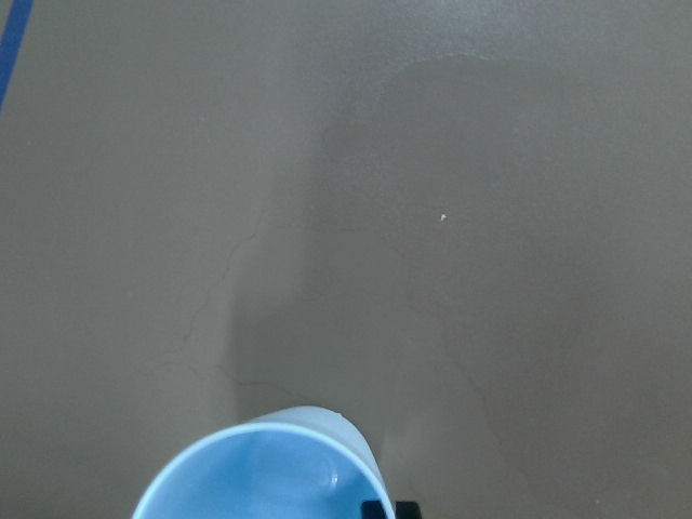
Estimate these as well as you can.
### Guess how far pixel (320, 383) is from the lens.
About 22 cm from the camera.

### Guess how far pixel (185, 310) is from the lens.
About 22 cm from the camera.

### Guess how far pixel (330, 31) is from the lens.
About 22 cm from the camera.

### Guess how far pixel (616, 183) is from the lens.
About 22 cm from the camera.

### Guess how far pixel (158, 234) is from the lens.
About 22 cm from the camera.

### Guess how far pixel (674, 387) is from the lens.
About 21 cm from the camera.

